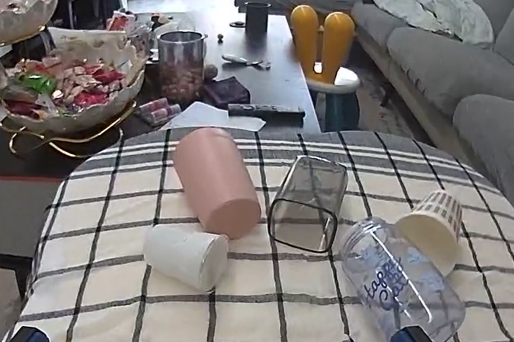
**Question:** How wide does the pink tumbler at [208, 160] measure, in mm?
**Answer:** 65 mm.

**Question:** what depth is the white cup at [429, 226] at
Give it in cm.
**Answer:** 34.1 cm.

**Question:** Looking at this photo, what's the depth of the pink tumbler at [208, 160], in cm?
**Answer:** 40.9 cm.

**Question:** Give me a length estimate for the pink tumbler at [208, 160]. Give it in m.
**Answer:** 0.122 m.

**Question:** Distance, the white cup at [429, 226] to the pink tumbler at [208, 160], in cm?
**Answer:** 22.5 cm.

